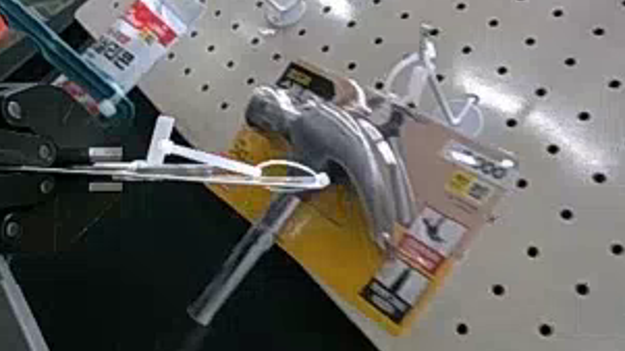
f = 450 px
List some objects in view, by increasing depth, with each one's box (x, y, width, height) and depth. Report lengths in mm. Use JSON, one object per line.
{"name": "packaged metal faucet", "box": [214, 62, 303, 272], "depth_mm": 201}
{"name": "white peg hook", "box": [384, 25, 100, 112], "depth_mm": 290}

